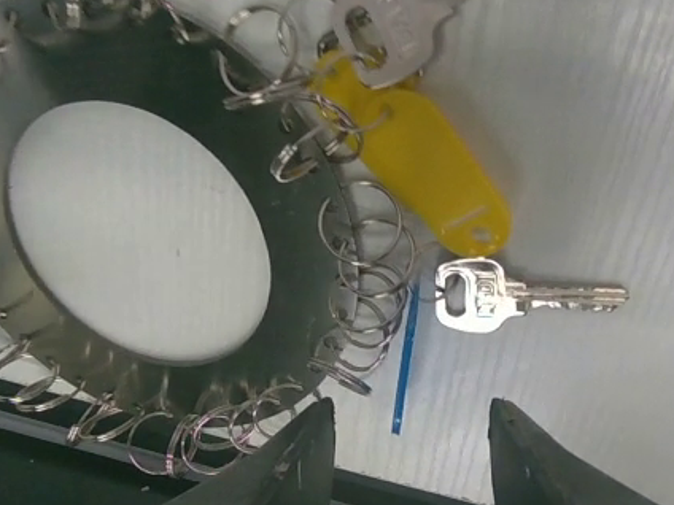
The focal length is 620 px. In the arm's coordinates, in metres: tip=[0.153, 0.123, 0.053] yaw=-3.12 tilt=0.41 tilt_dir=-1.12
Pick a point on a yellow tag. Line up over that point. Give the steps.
Yellow tag: at (417, 153)
Where the gripper would land: (437, 328)
Offset right in the picture: about -0.004 m
Offset up in the picture: about 0.054 m
Picture right, in the arm's axes = (cos(yaw), sin(yaw)) = (cos(-3.12), sin(-3.12)) = (-1.000, -0.022)
Picture up, in the arm's axes = (-sin(yaw), cos(yaw)) = (0.022, -1.000)
Move = offset right * picture right + offset up * picture up = -0.004 * (-1.000, -0.022) + 0.054 * (0.022, -1.000) = (0.005, -0.054) m
Goal = tip + move = (0.153, 0.123) + (0.005, -0.054) = (0.158, 0.069) m
Length of the move = sqrt(0.005^2 + (-0.054)^2) = 0.054 m
Lined up to begin with (within 0.02 m)? 0.054 >= 0.02, so no
